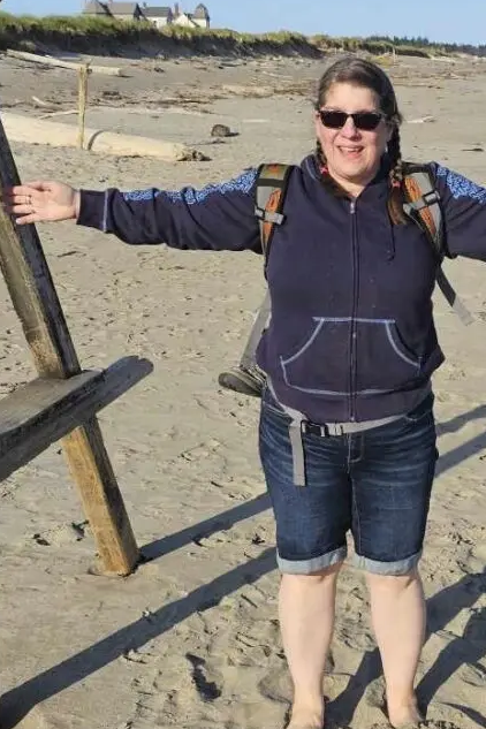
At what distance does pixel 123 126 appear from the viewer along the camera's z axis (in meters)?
20.4

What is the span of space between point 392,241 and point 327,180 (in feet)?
0.84

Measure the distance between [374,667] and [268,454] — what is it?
1.19 m

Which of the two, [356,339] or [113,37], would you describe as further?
[113,37]

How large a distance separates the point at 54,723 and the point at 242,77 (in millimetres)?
37583

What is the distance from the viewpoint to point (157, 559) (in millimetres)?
4826

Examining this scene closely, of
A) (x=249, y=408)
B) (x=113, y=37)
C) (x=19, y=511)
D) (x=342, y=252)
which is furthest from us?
(x=113, y=37)

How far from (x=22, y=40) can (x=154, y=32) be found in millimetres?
13102

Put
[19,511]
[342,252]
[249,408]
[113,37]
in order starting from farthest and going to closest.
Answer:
[113,37] → [249,408] → [19,511] → [342,252]

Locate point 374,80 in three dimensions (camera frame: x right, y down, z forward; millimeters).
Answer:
(348, -753, 2886)

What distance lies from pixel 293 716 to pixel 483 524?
1.91m

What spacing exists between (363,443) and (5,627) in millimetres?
1860

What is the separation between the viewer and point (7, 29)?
37896 millimetres

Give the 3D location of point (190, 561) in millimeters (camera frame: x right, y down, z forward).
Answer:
(-219, 834, 4807)

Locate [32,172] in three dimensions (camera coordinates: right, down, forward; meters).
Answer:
(-2.76, -2.54, 14.77)

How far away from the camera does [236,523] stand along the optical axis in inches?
204

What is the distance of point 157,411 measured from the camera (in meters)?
6.64

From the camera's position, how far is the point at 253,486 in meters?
5.59

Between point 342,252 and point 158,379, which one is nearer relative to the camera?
point 342,252

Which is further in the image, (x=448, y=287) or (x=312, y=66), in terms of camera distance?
(x=312, y=66)

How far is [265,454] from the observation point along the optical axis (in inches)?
127

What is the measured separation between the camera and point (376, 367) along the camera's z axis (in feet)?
9.83

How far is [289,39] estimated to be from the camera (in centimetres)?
6952
